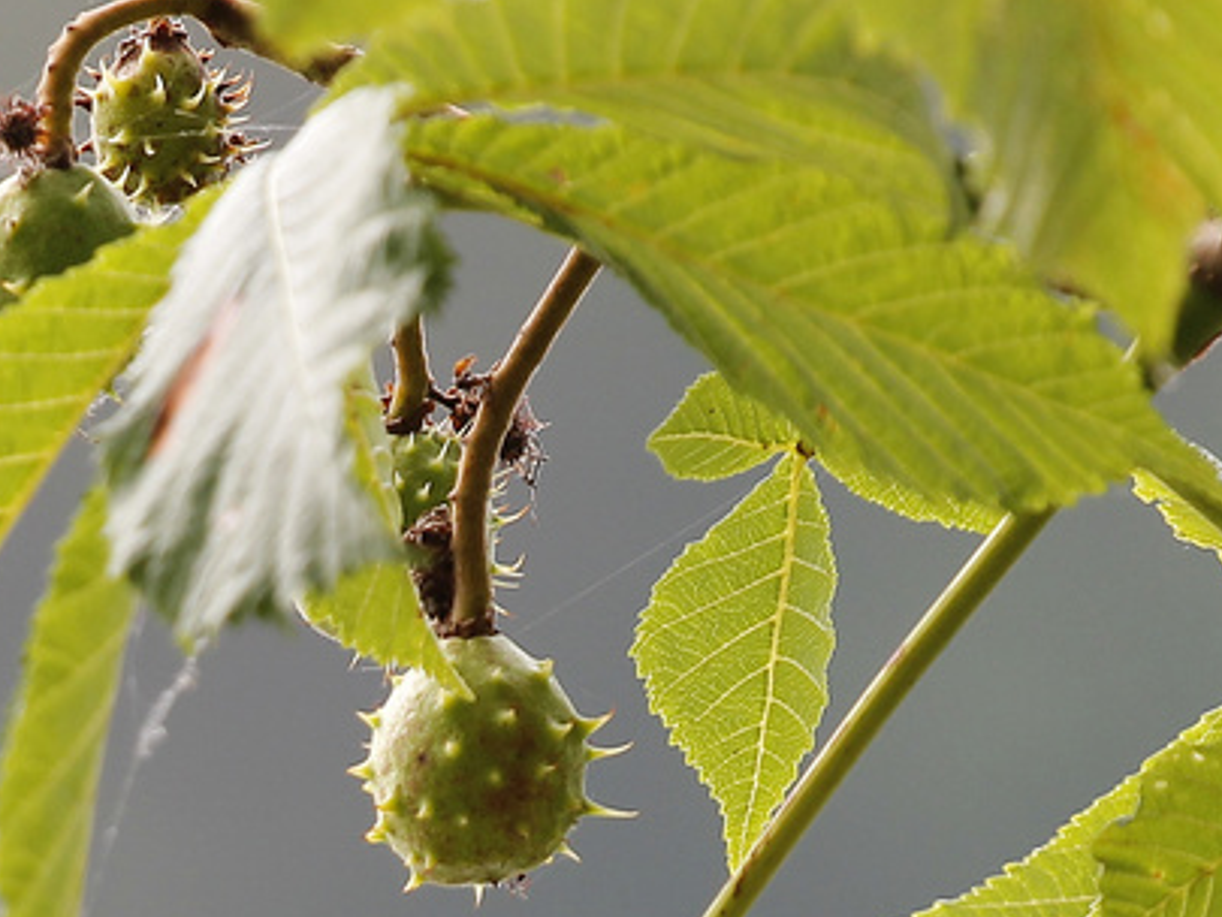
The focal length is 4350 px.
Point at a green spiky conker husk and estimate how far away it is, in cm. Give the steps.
Location: (481, 764)
Edge pixels: (435, 879), (523, 653)
Size in pixels = √((523 − 435)² + (879 − 653)²) = 243 px
Real size ≈ 4.0 cm
Distance = focal length × real size ÷ size in pixels = 4350 × 4.0 ÷ 243 = 71.6 cm
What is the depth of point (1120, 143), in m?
0.400
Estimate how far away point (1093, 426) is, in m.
0.520
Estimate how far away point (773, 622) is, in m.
0.762
